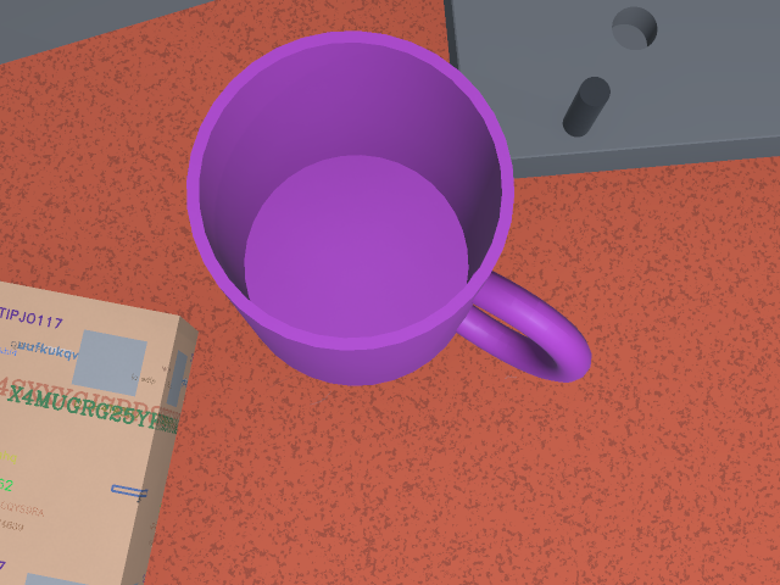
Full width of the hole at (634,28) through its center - 1.5 cm
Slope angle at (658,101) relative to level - 0°
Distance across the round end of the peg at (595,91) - 0.9 cm
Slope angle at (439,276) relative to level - 0°
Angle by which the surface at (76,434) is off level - 0°
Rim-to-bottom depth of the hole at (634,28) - 1.5 cm
